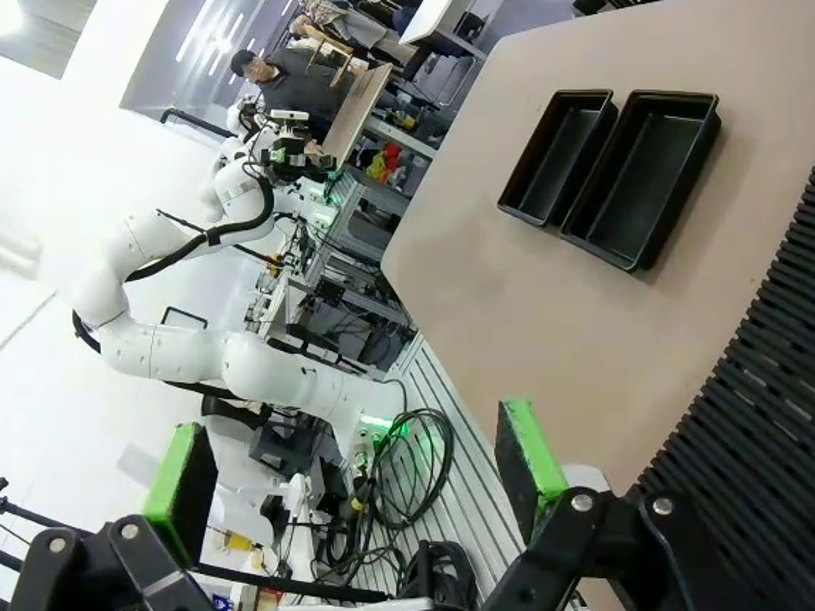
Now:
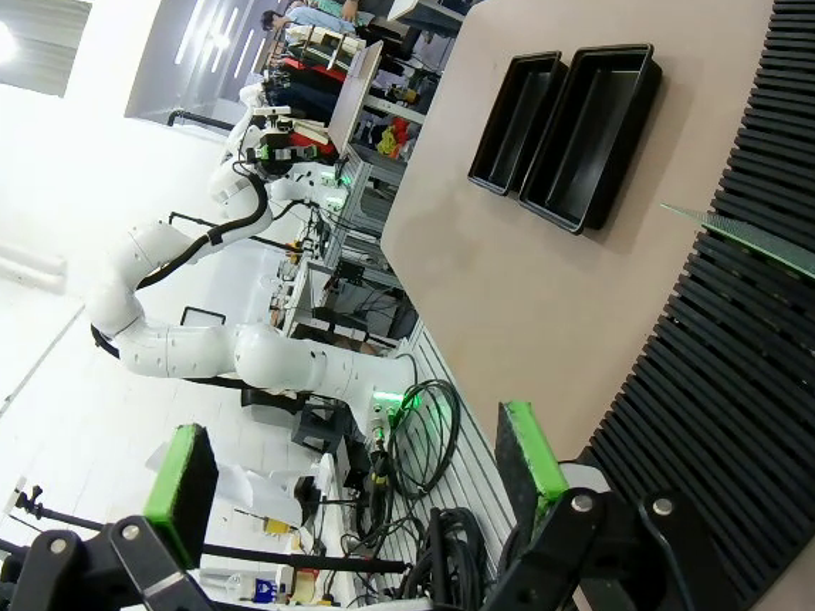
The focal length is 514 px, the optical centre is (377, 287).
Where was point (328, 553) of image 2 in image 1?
[295, 576]
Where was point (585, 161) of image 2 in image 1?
[630, 201]
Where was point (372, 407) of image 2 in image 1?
[358, 430]
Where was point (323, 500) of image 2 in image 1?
[292, 522]
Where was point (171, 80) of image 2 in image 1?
[169, 77]
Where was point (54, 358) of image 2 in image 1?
[18, 343]
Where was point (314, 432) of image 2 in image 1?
[273, 450]
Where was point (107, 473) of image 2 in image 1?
[60, 468]
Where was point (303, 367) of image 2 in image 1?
[292, 382]
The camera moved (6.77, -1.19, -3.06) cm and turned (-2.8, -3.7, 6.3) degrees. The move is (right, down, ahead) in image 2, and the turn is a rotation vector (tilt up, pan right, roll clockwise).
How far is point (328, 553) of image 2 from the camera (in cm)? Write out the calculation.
Same point in image 1: (295, 576)
Lens distortion: too large to triangulate
Depth ≈ 112.7 cm
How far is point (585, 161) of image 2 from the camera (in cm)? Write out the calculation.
Same point in image 1: (630, 201)
Lens distortion: too large to triangulate
Depth ≈ 48.7 cm
